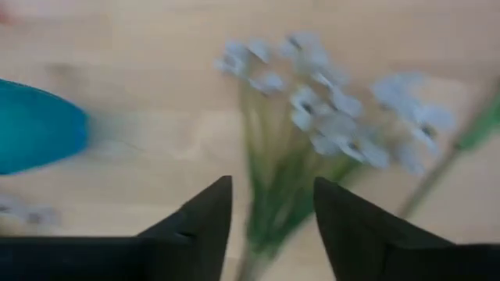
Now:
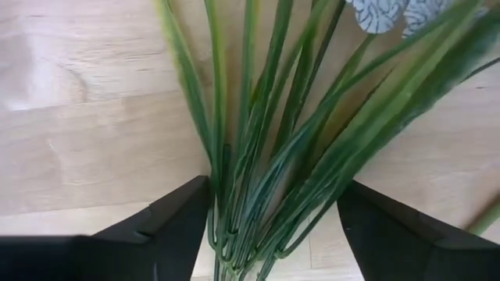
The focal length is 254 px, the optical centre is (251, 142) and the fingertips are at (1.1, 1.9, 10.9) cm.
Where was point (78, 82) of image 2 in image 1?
[207, 152]
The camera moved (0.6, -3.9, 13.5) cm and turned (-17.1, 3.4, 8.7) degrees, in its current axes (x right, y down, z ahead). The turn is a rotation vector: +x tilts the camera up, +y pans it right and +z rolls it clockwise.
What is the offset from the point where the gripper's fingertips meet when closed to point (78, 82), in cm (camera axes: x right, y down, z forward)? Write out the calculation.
Match in image 1: (207, 152)
Lens distortion: small
Without the rotation = (207, 152) rotated by (17.1, -3.4, -8.7) degrees = (186, 83)
Shift in x = 186 − 78 = 108 px
Pixels from centre = 186 − 251 = -65 px
Depth = (focal length × move right − pixels from centre × move ahead) ÷ shift = (254 × 0.6 − (-65) × 13.5) ÷ 108 = (152.4 − (-877.5)) ÷ 108 = 1029.9 ÷ 108 = 9.5 cm
Right of the camera = (x − centre x) × depth ÷ focal length = (78 − 251) × 9.5 ÷ 254 = -6.5 cm
Down from the camera = (y − centre y) × depth ÷ focal length = (82 − 142) × 9.5 ÷ 254 = -2.2 cm
From the fingertips = (right, down, depth) − fingertips = (-6.5, -2.2, 9.5) − (1.1, 1.9, 10.9) = (-7.6, -4.1, -1.4) cm
Between the fingers? no
